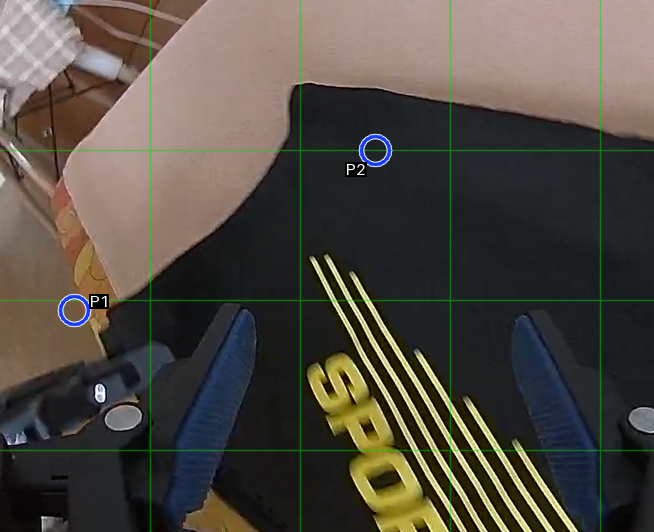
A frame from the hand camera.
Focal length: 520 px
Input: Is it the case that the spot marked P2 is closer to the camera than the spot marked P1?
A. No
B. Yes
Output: B. Yes
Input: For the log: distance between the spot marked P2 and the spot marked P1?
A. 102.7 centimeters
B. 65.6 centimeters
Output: A. 102.7 centimeters
